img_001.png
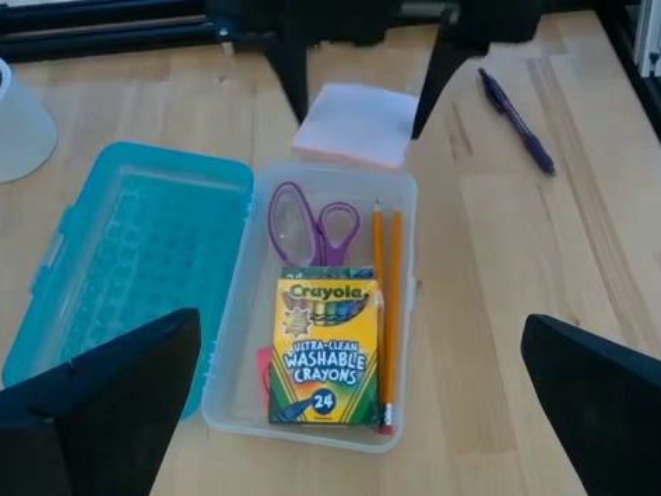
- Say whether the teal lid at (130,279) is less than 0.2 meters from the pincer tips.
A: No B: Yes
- A
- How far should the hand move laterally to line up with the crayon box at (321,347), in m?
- left: 0.010 meters
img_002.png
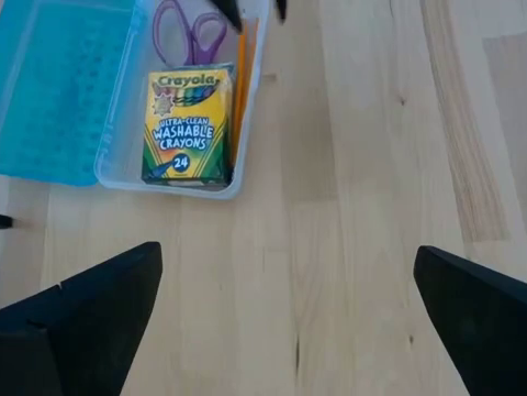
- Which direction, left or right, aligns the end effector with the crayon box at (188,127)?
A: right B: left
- B
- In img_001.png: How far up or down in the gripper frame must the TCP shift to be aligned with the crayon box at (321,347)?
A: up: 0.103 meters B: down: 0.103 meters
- B
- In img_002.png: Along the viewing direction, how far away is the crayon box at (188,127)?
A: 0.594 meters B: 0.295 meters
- B
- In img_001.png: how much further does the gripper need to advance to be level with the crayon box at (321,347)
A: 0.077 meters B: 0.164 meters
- B
